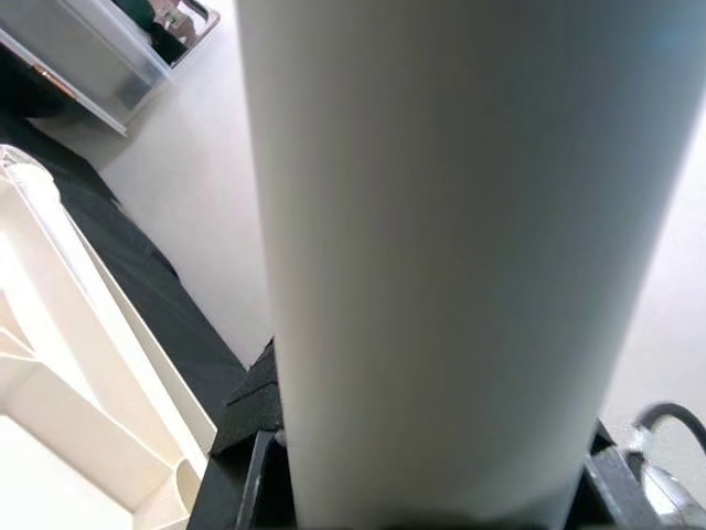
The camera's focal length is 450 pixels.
Query: Please report the distance between the lens and the spot at (85, 104). A rough figure will do.
Result: approximately 73 cm
Query: So how far is the spot at (417, 452) from the spot at (116, 161)? A rough figure will do.
Result: approximately 92 cm
Query: How far from the camera would you say the spot at (116, 161) is? A rough figure will do.
Result: approximately 84 cm
Query: I need to know which of the spot at (143, 346) and the spot at (352, 292) is farther from the camera.
Result: the spot at (143, 346)
Query: How far do you reckon the spot at (143, 346) is from the spot at (85, 104)? A rough figure will do.
Result: approximately 58 cm
Query: If I'm looking through this camera, how far away is the spot at (417, 452)? A rough figure will do.
Result: approximately 7 cm
Query: How far does the spot at (93, 20) lie from the point of view of this shot? A rough figure will do.
Result: approximately 69 cm
